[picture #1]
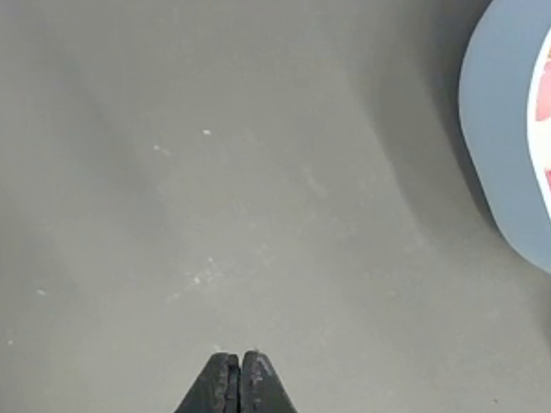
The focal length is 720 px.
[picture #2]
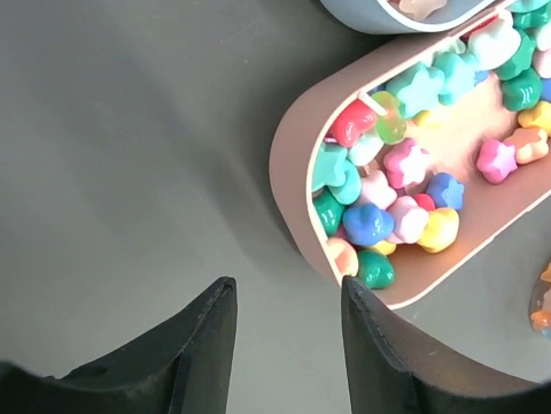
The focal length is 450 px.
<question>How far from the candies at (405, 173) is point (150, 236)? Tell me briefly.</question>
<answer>My estimate is 11.8 cm.</answer>
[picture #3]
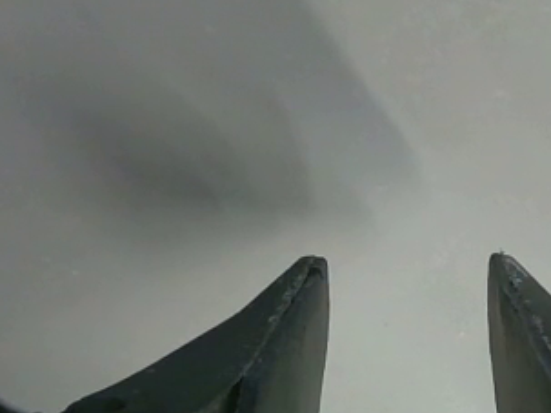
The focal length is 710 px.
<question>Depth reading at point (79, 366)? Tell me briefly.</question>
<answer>Close to 16.8 cm.</answer>
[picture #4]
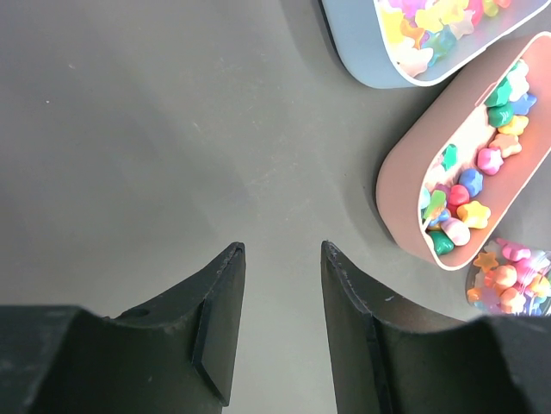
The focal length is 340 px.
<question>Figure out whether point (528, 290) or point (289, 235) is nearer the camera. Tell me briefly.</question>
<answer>Should be point (289, 235).</answer>
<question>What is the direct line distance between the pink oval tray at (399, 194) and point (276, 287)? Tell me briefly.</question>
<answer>I'd say 10.0 cm.</answer>
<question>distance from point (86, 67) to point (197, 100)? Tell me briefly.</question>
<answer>~4.9 cm</answer>
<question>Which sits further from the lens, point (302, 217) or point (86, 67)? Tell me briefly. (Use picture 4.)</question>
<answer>Point (302, 217), I'd say.</answer>
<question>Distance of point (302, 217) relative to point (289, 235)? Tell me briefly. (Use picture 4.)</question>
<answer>Roughly 1.5 cm in a straight line.</answer>
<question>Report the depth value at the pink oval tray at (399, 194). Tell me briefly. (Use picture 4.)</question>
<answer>The pink oval tray at (399, 194) sits about 21.7 cm away.</answer>
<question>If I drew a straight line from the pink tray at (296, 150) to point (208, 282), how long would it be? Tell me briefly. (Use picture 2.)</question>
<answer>Close to 7.6 cm.</answer>
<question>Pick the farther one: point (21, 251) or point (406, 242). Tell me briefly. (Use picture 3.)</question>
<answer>Point (406, 242), it's more distant.</answer>
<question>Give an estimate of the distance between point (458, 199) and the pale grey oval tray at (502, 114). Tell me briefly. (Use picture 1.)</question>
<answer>I'd say 4.3 cm.</answer>
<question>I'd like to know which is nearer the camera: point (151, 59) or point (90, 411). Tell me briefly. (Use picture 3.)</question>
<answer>Pretty sure it's point (90, 411).</answer>
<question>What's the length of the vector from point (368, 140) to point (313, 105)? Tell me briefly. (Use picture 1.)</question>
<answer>About 2.0 cm, straight-line.</answer>
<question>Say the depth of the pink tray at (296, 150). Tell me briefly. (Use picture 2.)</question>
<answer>I'd estimate 16.9 cm.</answer>
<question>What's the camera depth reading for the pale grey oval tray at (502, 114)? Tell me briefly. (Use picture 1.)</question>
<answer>Roughly 19.0 cm.</answer>
